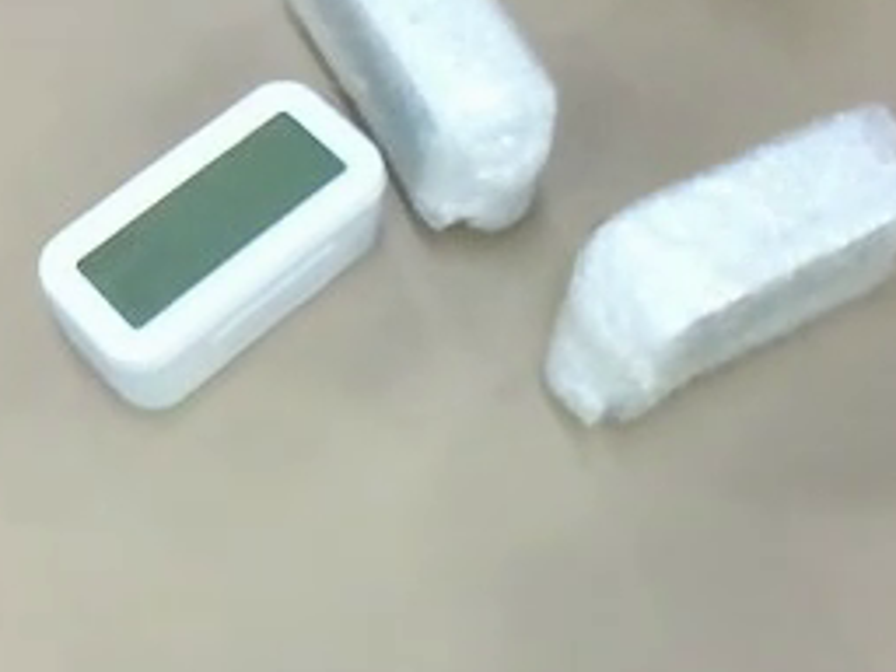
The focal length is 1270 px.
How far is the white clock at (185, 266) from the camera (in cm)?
49.9
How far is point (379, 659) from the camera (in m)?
0.469
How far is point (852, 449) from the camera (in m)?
0.507
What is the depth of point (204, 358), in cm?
48.6
